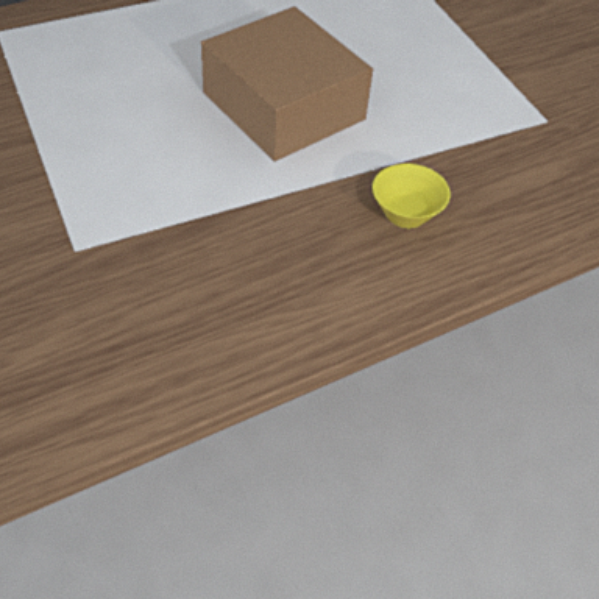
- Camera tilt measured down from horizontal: 52°
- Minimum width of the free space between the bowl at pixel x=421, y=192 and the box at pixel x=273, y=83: 11.0cm
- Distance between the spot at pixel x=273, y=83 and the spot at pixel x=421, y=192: 21.4cm
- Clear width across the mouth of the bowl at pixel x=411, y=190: 8.2cm
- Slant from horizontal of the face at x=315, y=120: 90°
